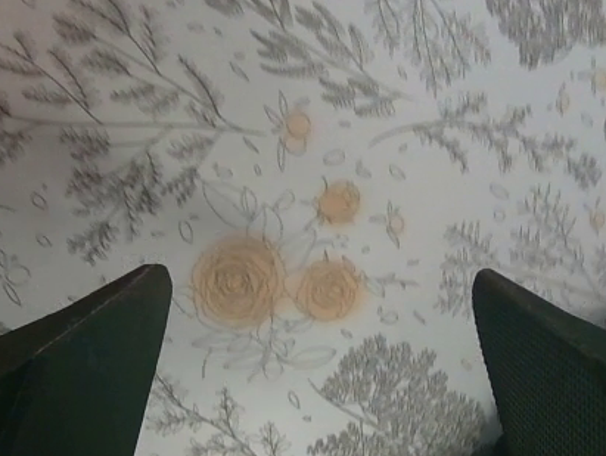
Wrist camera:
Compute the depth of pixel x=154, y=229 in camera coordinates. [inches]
9.3 in

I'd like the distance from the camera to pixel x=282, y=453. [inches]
10.3 in

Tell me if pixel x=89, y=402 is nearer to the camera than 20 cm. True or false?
True

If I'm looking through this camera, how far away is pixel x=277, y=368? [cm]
25.6 cm

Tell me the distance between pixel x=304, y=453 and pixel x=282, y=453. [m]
0.010 m

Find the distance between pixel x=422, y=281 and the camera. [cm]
27.1 cm

